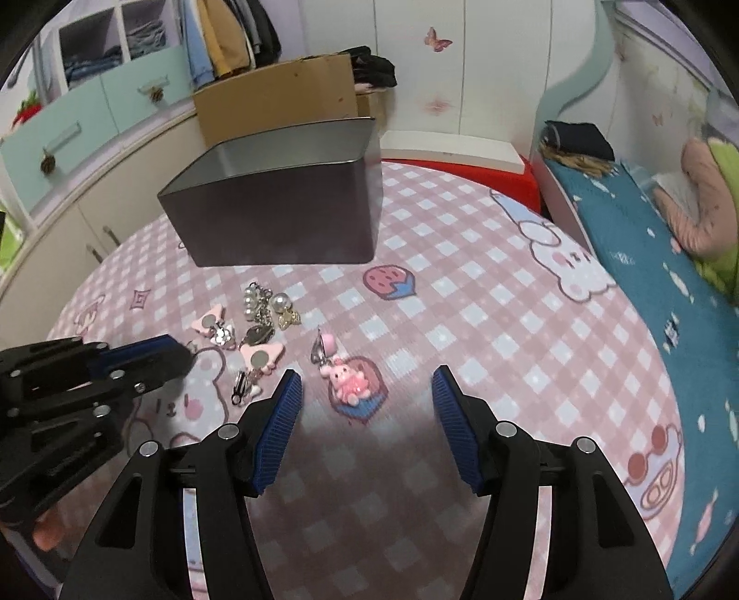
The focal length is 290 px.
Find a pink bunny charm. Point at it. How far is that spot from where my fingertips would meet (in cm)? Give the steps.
Where the fingertips would meet: at (366, 386), depth: about 12.9 cm
Pink bunny charm: at (350, 384), depth: about 12.5 cm
Forward = object depth - fingertip depth = 12.5 - 12.9 = -0.4 cm
Right of the fingertips: about -0.7 cm
Down from the fingertips: about -0.2 cm
Total distance = sqrt(forward^2 + right^2 + down^2) = sqrt((-0.4)^2 + (-0.7)^2 + (-0.2)^2) = 0.8 cm
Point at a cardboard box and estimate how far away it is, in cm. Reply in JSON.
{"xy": [314, 88], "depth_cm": 57.9}
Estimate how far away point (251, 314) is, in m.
0.157
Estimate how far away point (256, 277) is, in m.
0.181
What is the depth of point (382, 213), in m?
0.211
